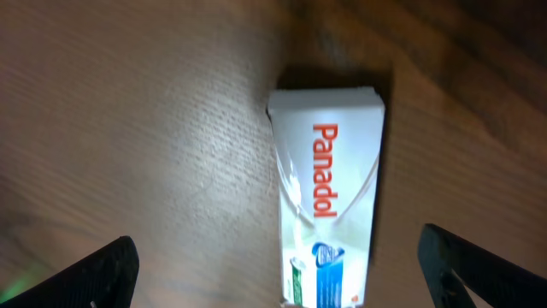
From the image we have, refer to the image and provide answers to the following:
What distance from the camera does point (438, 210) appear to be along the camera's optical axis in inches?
6.18

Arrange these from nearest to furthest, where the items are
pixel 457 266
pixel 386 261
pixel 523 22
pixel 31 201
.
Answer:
pixel 457 266 → pixel 523 22 → pixel 386 261 → pixel 31 201

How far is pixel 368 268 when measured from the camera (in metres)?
0.183

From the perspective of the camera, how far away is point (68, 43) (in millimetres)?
149

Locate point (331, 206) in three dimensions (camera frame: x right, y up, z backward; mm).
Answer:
(29, -26, -136)

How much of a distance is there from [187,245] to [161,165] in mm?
66

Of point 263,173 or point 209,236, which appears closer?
point 263,173

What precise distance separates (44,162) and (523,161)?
288mm

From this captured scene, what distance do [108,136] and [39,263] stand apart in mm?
159

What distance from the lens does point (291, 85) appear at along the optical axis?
140 mm

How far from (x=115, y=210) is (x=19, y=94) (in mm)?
92

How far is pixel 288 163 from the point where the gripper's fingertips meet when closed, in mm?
46

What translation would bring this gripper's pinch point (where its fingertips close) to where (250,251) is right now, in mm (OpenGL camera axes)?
(-14, -34, -98)

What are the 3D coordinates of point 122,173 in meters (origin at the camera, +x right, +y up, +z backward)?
(-0.098, -0.013, -0.182)

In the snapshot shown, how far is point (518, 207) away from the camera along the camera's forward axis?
0.488ft

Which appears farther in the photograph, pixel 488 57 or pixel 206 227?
pixel 206 227

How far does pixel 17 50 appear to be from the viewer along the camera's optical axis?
6.12 inches

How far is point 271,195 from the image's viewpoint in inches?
6.72

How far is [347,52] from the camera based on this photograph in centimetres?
13.0

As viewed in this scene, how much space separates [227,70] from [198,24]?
1.00 inches

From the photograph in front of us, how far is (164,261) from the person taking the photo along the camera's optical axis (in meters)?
0.211

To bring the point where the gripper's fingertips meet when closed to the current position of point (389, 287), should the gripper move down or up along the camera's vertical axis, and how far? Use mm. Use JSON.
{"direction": "down", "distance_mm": 57}

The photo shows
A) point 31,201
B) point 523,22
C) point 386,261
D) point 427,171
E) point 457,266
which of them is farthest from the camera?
point 31,201

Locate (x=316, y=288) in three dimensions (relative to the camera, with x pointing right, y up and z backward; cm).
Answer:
(2.6, -7.8, -15.9)

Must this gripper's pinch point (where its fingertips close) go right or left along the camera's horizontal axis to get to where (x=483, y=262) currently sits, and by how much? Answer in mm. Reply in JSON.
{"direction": "right", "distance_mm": 52}

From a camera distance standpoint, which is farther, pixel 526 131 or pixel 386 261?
pixel 386 261

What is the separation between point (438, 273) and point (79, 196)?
220 millimetres
